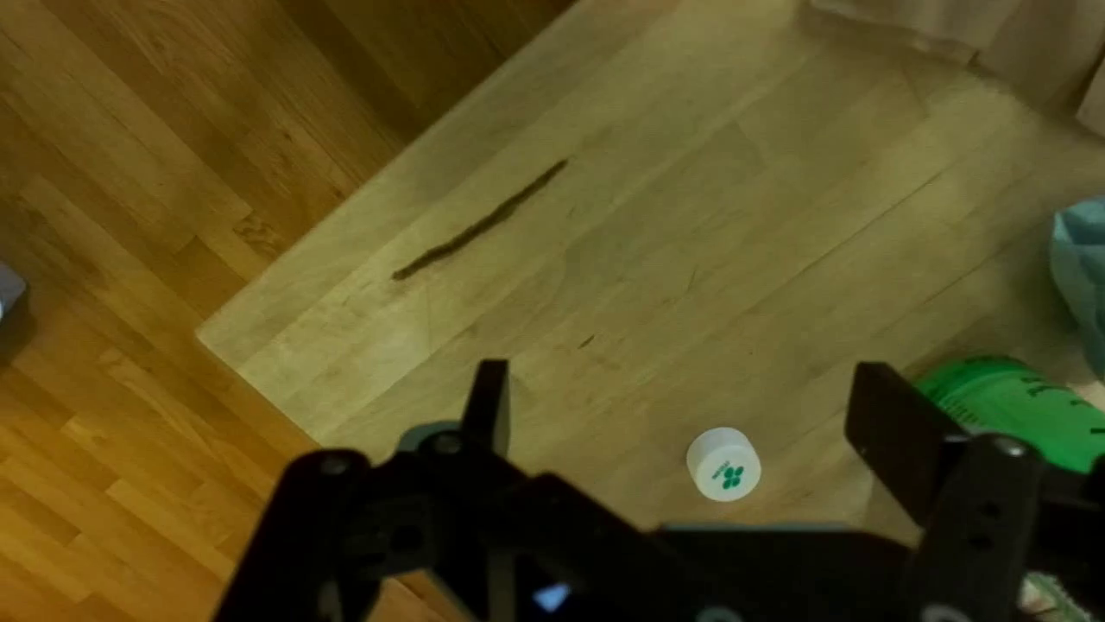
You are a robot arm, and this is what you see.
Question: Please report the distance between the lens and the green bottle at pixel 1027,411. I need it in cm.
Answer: 23.6 cm

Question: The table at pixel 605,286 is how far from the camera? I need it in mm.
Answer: 259 mm

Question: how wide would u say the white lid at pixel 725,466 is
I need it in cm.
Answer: 3.0 cm

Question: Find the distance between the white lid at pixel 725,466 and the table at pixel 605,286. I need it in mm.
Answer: 96 mm

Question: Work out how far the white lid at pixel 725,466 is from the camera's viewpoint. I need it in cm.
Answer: 27.7 cm

